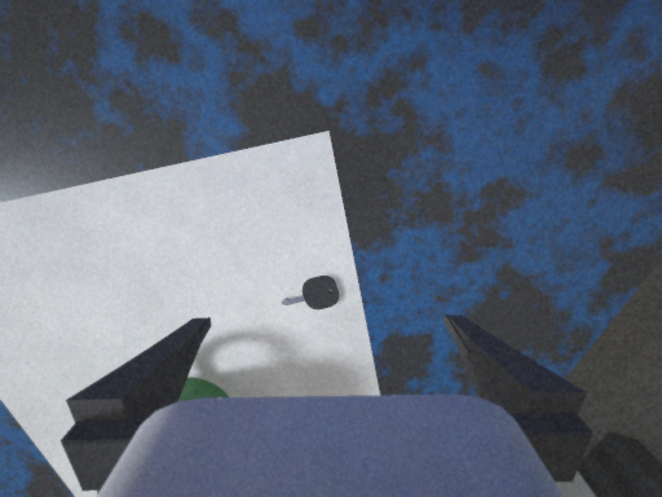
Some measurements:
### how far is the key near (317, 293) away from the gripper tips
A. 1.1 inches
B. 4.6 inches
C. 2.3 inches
B

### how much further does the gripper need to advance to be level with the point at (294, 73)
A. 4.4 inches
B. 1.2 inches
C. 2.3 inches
A

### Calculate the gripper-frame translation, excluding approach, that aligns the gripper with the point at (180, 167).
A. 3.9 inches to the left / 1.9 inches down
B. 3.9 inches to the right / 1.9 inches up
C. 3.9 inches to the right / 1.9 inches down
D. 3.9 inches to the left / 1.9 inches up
D

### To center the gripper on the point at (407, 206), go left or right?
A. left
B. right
B

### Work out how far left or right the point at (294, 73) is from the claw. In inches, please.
0.8 inches to the left

